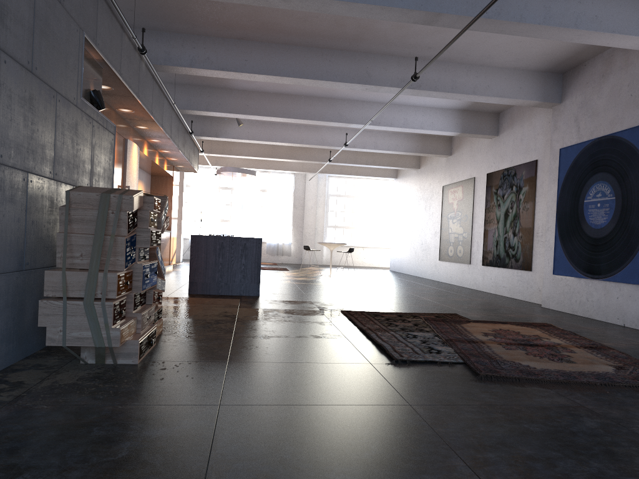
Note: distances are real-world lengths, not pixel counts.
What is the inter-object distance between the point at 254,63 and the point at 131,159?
8.45 ft

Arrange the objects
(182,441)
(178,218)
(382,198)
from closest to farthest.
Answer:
(182,441) < (178,218) < (382,198)

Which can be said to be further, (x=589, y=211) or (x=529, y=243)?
(x=529, y=243)

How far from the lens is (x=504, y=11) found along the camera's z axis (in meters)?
6.07

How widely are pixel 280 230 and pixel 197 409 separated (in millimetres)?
19818

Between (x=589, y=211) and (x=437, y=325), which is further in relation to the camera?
(x=589, y=211)

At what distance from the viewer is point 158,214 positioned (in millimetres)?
4872

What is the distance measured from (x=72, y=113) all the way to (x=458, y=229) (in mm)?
10929

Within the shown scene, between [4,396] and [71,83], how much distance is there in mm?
2817

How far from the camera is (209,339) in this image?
5.04 meters

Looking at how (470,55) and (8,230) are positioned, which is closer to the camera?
(8,230)

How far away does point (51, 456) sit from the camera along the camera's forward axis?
89.4 inches

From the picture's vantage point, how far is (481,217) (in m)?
12.9

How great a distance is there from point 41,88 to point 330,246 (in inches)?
462

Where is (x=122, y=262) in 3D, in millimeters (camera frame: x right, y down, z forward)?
(-1590, 82, 3987)

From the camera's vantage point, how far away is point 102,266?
3.97 meters

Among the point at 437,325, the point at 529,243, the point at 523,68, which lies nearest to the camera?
the point at 437,325

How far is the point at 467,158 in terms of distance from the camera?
1389 centimetres

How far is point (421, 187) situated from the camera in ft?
57.8

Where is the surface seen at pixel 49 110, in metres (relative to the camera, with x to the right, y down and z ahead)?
(-2.25, -1.09, 4.24)

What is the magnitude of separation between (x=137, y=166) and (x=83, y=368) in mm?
6445

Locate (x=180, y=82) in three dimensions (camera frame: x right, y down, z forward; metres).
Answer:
(-3.21, -3.35, 10.91)

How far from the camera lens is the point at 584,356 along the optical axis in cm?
493
